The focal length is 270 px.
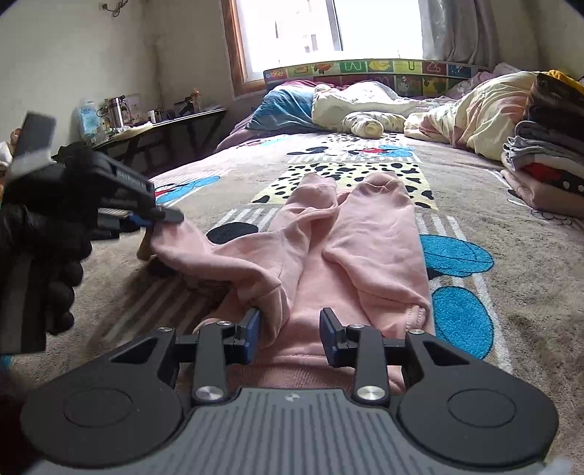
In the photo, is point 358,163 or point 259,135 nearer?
point 358,163

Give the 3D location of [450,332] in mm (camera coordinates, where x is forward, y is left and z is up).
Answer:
(170, -117, -68)

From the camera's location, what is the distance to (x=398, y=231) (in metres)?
0.269

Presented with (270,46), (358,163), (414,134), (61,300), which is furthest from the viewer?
(270,46)

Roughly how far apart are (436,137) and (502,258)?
0.786 metres

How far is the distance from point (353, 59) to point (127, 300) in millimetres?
1741

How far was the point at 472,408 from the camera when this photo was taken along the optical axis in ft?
0.142

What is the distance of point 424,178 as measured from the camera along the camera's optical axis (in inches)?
18.69

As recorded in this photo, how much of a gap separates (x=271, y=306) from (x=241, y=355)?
6.9cm

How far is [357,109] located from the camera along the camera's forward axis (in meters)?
1.145

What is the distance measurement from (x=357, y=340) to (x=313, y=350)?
0.082 metres

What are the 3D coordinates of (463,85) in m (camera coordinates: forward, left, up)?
(1.190, -0.988, 0.891)

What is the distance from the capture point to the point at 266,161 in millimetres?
759

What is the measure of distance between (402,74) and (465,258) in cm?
160.6

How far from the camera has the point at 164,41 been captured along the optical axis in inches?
66.06

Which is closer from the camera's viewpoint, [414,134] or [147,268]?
[147,268]

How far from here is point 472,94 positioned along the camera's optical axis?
614mm

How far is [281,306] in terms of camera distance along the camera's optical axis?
6.48 inches

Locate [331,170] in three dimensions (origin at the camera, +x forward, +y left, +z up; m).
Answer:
(0.576, -0.084, 0.143)

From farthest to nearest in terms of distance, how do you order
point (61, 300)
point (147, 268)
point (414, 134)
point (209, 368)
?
point (414, 134) → point (147, 268) → point (61, 300) → point (209, 368)

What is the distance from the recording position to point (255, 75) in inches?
67.79

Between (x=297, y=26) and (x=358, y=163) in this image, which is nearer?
(x=358, y=163)

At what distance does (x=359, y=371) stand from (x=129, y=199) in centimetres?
20.9
